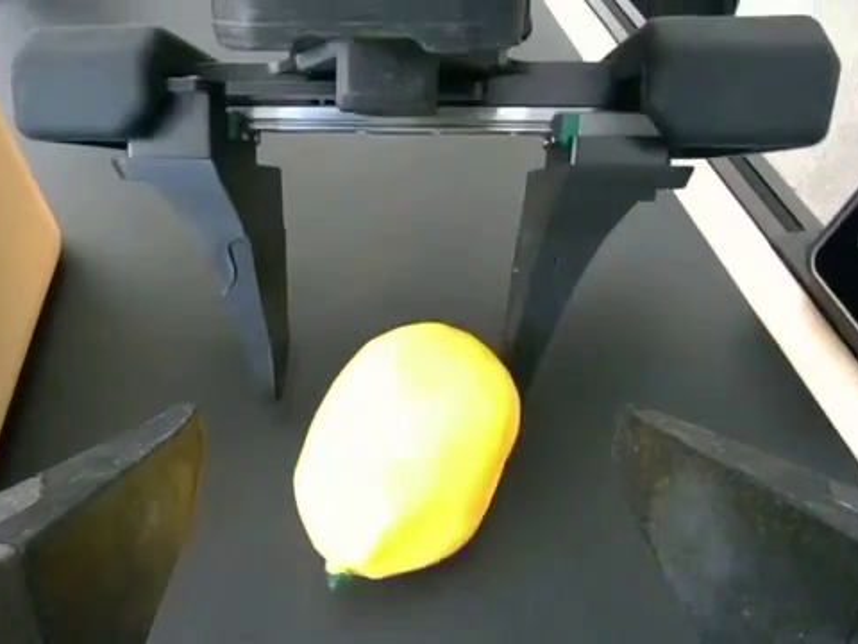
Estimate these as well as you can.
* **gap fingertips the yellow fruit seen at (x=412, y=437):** 0.6 inches
